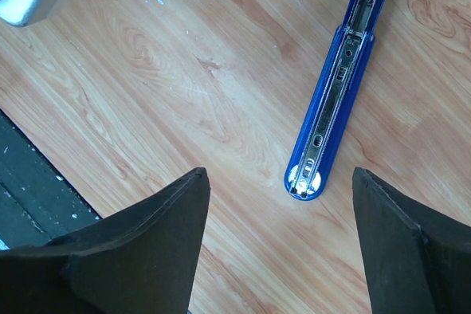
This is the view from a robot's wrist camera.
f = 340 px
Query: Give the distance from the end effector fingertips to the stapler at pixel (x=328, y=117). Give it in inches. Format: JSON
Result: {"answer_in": 5.2}
